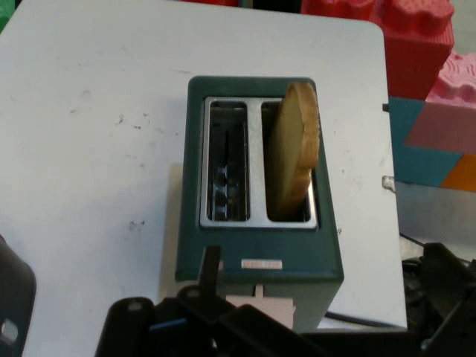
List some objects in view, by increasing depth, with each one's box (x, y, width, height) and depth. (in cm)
1. bread slice: [265, 83, 55, 139]; 37.4 cm
2. red toy block: [302, 0, 152, 100]; 87.8 cm
3. pink toy block: [426, 51, 50, 58]; 99.7 cm
4. pink toy block: [405, 102, 71, 52]; 105.6 cm
5. teal block: [389, 97, 73, 90]; 119.1 cm

